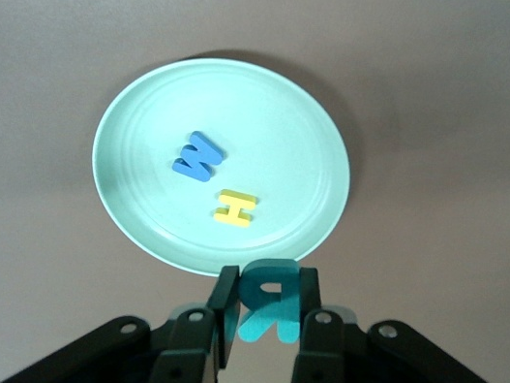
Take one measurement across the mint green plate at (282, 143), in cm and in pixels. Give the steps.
Actual span ≈ 19.5 cm
Edge pixels: (97, 187), (342, 140)
Span in the image = √((342 − 97)² + (187 − 140)²) = 249 px
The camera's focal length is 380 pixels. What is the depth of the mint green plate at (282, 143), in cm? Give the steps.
Depth = focal length × actual span ÷ span in the image = 380 × 19.5 ÷ 249 = 29.8 cm
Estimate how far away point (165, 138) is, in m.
0.30
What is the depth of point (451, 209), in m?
0.34
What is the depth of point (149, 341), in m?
0.11
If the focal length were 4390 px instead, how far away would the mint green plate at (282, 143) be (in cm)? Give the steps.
Depth = focal length × actual span ÷ span in the image = 4390 × 19.5 ÷ 249 = 343.8 cm
